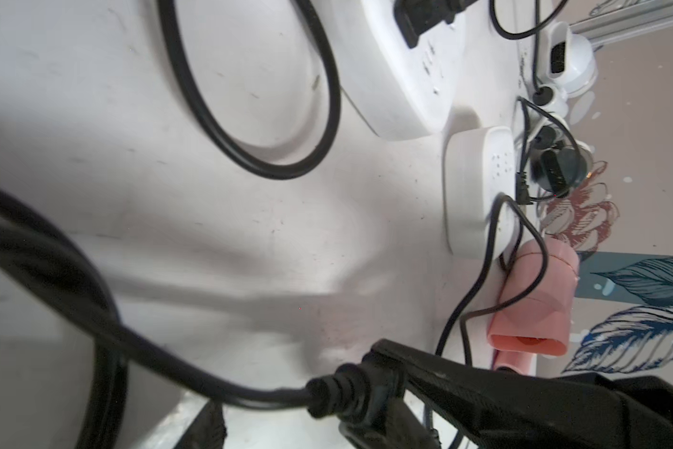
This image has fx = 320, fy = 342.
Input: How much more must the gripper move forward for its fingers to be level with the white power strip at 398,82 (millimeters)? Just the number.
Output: 88
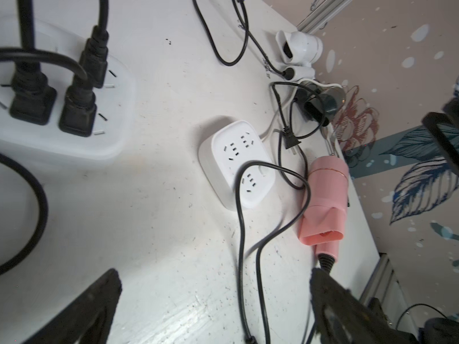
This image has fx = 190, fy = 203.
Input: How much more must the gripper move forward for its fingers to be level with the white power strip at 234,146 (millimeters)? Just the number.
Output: 161
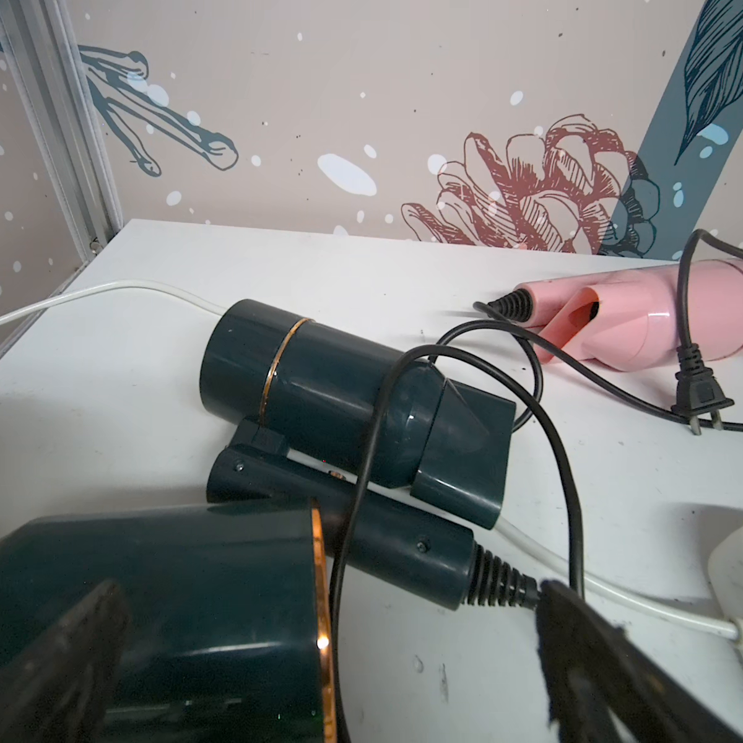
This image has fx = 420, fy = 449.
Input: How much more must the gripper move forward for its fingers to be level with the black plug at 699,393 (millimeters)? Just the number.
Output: 158
